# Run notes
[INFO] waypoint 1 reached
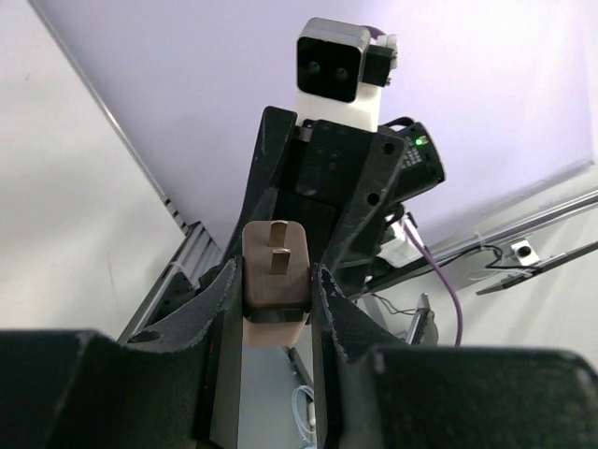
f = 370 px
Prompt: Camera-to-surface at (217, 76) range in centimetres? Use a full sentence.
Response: The surface at (217, 76) appears at a camera distance of 67.9 cm.

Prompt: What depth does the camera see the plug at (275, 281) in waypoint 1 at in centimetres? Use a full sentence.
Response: The distance between the lens and the plug at (275, 281) in waypoint 1 is 11.9 cm.

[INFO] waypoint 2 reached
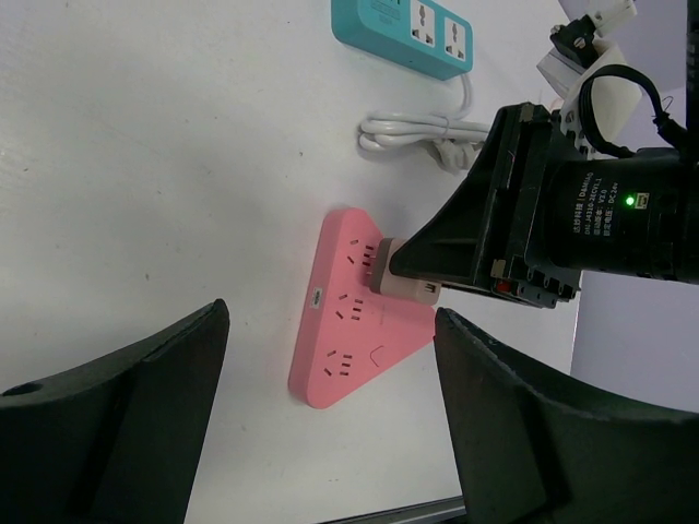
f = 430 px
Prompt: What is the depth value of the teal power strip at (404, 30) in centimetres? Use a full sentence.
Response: The image puts the teal power strip at (404, 30) at a depth of 35.2 cm.

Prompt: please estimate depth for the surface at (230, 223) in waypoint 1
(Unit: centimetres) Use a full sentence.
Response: The surface at (230, 223) in waypoint 1 appears at a camera distance of 81.0 cm.

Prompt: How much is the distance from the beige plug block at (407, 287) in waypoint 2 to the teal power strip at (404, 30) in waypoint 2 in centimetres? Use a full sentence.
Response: Taking depth into account, the beige plug block at (407, 287) in waypoint 2 and the teal power strip at (404, 30) in waypoint 2 are 22.0 cm apart.

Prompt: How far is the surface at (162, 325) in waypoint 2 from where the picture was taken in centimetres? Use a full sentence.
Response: The distance from the camera to the surface at (162, 325) in waypoint 2 is 25.9 cm.

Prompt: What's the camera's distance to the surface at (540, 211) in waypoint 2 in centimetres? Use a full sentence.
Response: The depth at the surface at (540, 211) in waypoint 2 is 20.7 cm.

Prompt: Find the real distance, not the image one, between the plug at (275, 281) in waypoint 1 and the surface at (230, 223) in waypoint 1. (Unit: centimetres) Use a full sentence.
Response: The estimated distance from the surface at (230, 223) in waypoint 1 to the plug at (275, 281) in waypoint 1 is 70.6 cm.

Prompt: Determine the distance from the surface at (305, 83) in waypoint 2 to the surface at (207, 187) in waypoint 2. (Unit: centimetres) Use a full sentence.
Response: Between the surface at (305, 83) in waypoint 2 and the surface at (207, 187) in waypoint 2, the distance is 11.6 cm.

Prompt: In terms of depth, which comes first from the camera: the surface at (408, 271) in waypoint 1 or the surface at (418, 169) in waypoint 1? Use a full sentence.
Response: Of the surface at (408, 271) in waypoint 1 and the surface at (418, 169) in waypoint 1, the shallower in depth is the surface at (418, 169) in waypoint 1.

